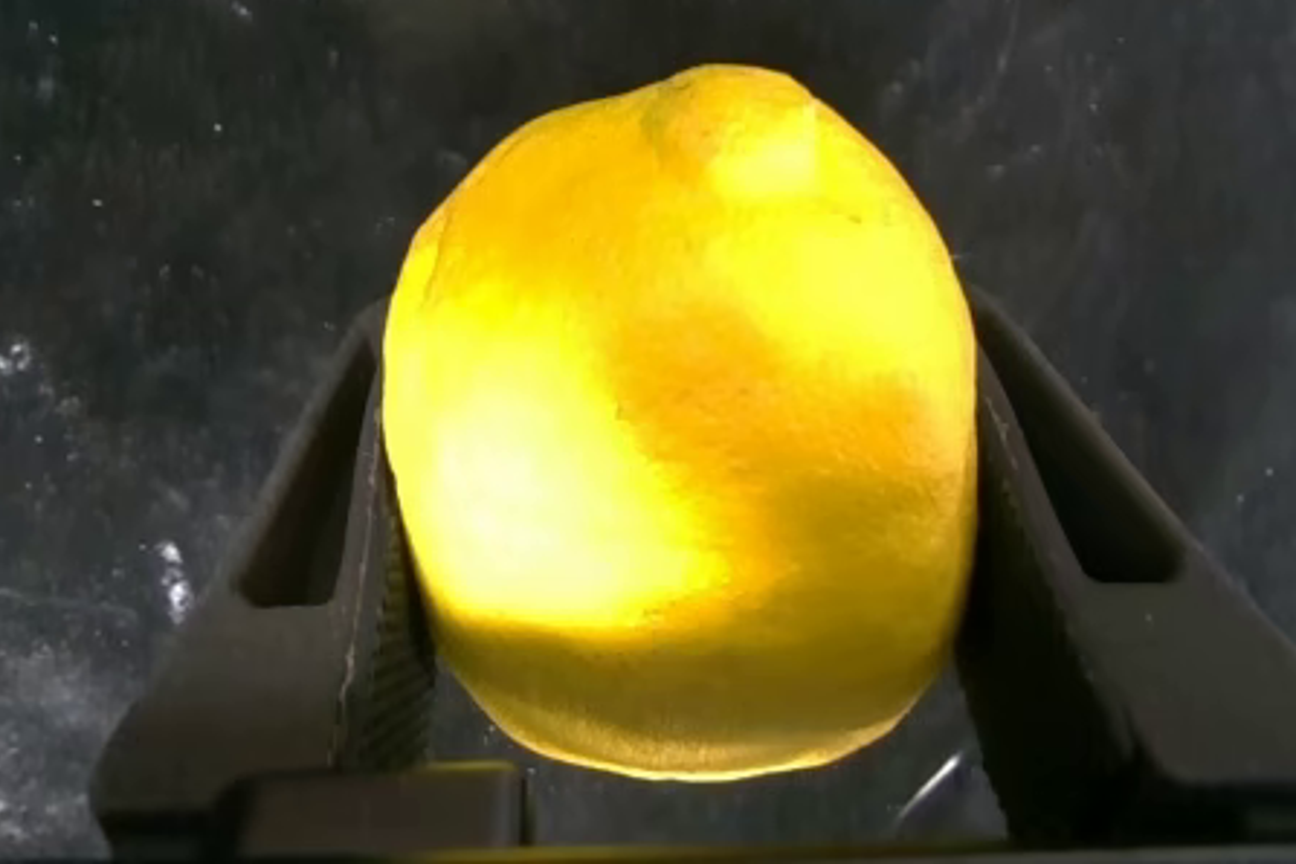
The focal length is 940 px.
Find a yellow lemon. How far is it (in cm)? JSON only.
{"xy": [679, 343], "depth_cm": 7.4}
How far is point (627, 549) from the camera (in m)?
0.076
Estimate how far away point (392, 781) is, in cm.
6.6
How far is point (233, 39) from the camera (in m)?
0.115
